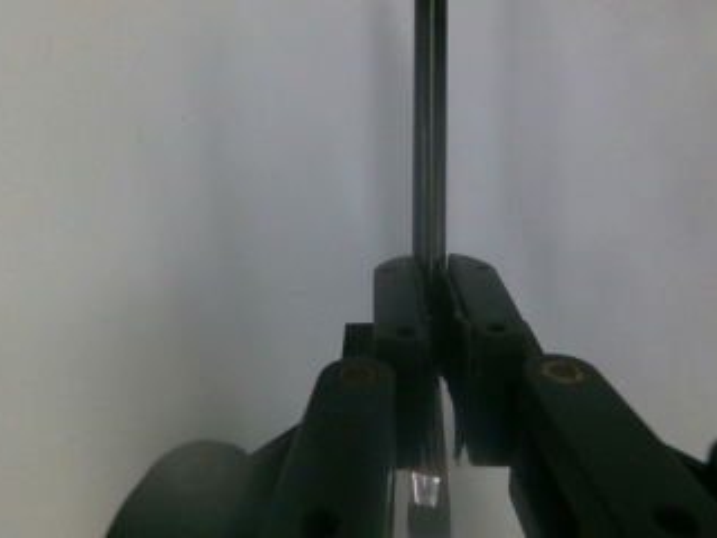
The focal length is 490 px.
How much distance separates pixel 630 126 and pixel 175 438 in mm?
173

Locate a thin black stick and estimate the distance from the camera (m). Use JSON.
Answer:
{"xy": [429, 124], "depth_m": 0.090}

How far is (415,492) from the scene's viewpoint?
8.8 cm

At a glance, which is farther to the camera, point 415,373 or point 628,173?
point 628,173

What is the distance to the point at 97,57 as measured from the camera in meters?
0.171

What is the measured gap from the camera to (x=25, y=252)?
0.168 meters

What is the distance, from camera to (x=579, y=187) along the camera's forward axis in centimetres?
14.7

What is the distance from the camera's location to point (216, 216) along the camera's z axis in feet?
0.527

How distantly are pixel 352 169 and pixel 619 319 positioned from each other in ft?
0.311

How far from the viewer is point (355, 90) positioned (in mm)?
159

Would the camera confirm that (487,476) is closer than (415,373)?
No

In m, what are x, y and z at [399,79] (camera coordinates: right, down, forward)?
(0.014, -0.061, 0.157)

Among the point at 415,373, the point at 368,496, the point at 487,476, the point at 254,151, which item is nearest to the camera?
the point at 368,496

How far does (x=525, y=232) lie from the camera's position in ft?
0.486

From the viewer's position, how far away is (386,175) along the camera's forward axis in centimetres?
15.5

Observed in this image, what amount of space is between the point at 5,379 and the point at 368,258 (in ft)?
0.412

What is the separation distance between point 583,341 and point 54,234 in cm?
17.4

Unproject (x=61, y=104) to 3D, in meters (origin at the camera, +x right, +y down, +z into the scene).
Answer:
(-0.101, -0.056, 0.171)
